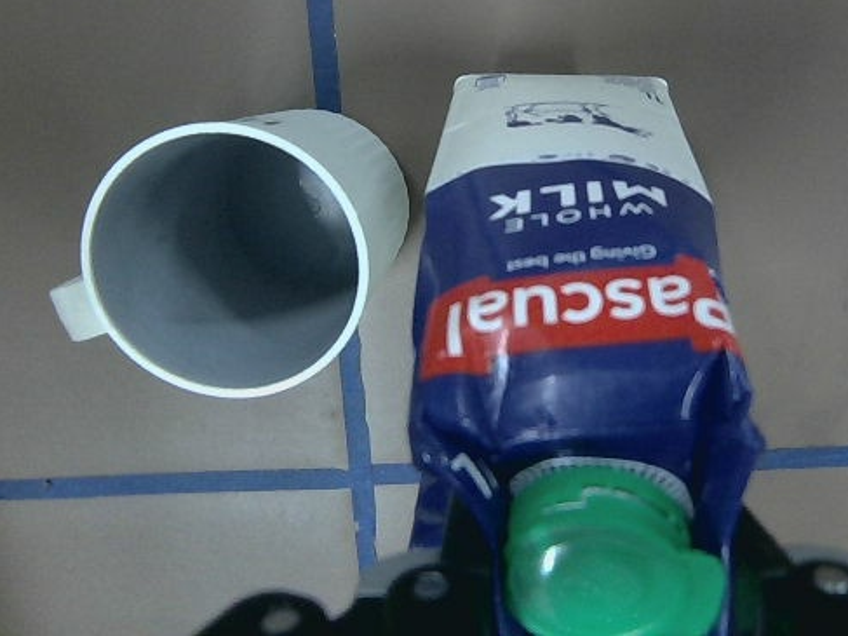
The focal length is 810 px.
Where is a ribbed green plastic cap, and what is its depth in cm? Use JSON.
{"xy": [605, 561], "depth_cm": 11.9}
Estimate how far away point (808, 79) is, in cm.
31.7
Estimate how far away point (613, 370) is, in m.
0.127
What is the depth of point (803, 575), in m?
0.114
